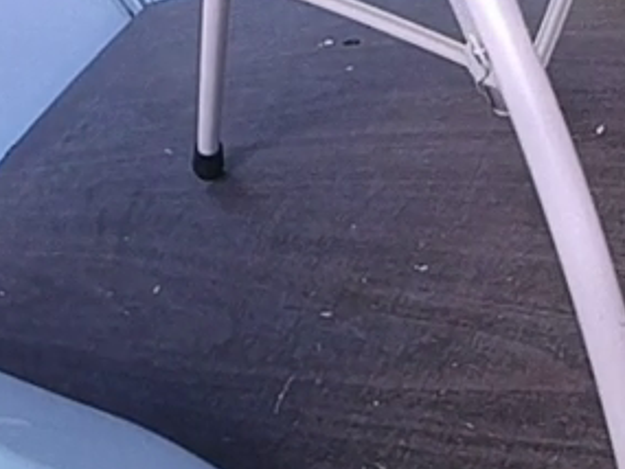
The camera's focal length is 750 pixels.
Relative to the camera, the point at (292, 353) sits at a depth of 32.7cm.
The distance from the camera to the point at (566, 82) is 38.1cm.
Comparing how far the point at (123, 196) and the point at (51, 66) are from the camera, the farther is the point at (51, 66).
